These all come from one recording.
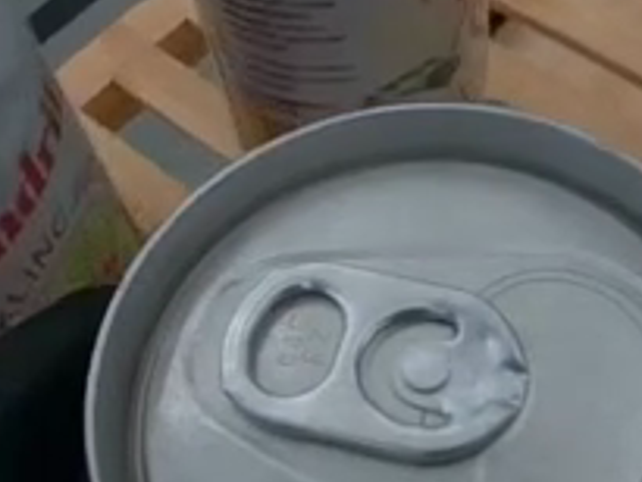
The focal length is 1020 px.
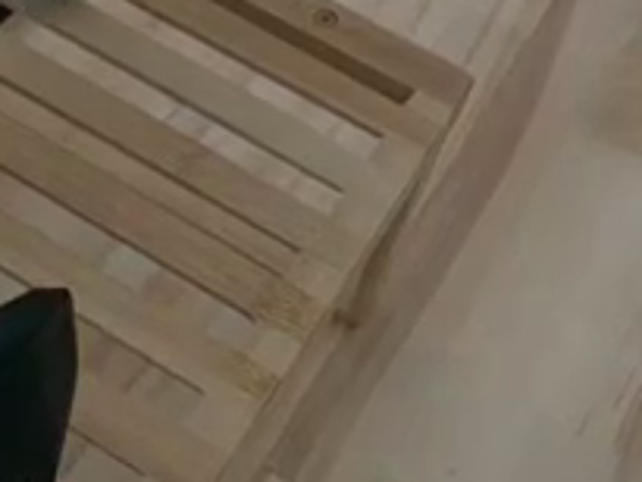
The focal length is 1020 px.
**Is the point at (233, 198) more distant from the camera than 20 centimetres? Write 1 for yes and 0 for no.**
1

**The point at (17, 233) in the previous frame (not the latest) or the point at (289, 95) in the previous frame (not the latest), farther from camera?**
point at (289, 95) in the previous frame (not the latest)

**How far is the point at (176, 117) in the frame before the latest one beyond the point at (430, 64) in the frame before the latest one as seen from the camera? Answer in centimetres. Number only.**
8.1

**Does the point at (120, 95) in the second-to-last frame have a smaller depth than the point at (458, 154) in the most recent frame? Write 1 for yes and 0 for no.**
1

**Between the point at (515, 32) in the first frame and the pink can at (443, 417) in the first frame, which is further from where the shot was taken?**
point at (515, 32) in the first frame

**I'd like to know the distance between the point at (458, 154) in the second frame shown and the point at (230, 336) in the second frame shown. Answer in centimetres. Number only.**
29.1

